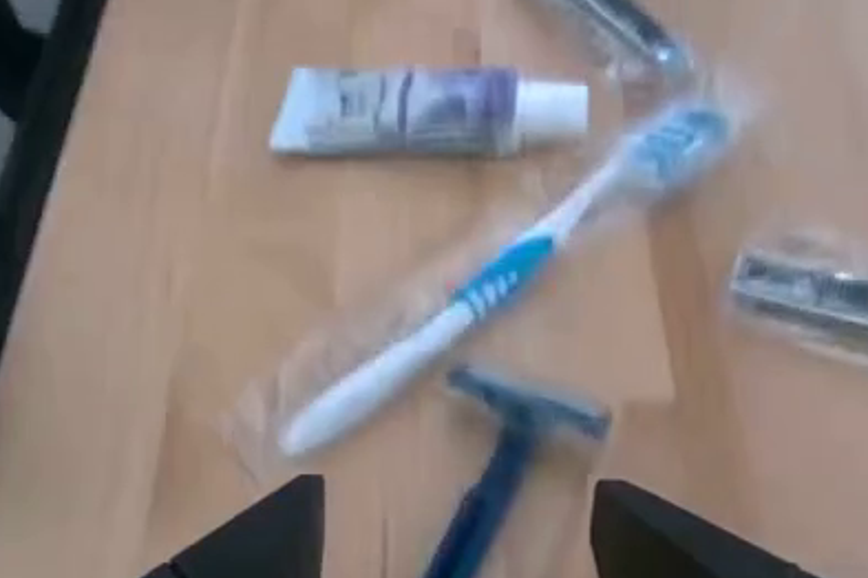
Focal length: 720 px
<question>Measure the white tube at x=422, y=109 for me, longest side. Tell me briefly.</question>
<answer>I'd put the white tube at x=422, y=109 at 10.1 centimetres.</answer>
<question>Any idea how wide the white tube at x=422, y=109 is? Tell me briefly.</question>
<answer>2.6 centimetres</answer>
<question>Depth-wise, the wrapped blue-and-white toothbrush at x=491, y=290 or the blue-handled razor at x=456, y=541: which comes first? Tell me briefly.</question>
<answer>The blue-handled razor is closer.</answer>
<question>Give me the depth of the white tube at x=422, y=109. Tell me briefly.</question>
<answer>Somewhere near 21.8 centimetres.</answer>
